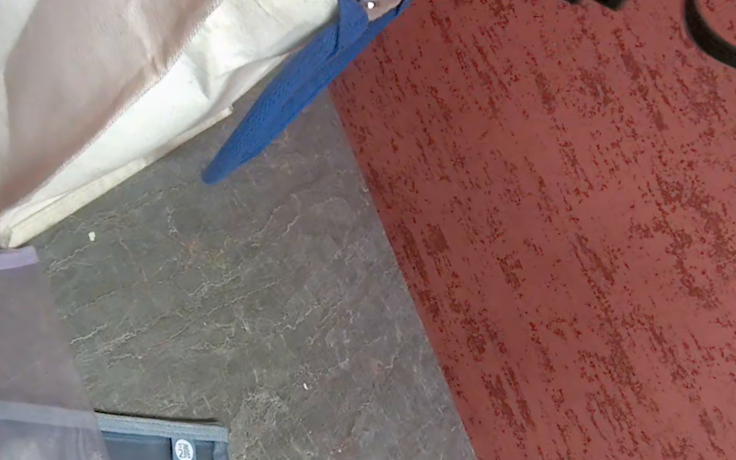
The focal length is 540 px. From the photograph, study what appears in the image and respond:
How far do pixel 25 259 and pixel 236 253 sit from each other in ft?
0.68

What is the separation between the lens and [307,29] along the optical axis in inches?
11.15

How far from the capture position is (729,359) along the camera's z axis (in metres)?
0.65

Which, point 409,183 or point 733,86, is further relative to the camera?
point 409,183

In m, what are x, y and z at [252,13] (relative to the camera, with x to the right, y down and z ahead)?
(-0.057, -0.095, 0.262)

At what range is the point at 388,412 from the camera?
1.918ft

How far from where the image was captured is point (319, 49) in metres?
0.29

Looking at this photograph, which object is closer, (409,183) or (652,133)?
(652,133)

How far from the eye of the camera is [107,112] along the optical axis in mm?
261

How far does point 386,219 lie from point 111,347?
538mm

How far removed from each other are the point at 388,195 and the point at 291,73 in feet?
1.77

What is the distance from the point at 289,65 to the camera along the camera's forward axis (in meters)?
0.29

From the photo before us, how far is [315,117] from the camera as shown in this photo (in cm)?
72.7

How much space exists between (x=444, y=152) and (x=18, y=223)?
0.58 meters

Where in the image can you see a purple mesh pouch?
(6, 423)

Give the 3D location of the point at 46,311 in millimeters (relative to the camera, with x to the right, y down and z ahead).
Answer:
(-207, 48, 310)

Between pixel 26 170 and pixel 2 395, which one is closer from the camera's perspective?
pixel 2 395

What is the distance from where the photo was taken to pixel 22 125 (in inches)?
11.45
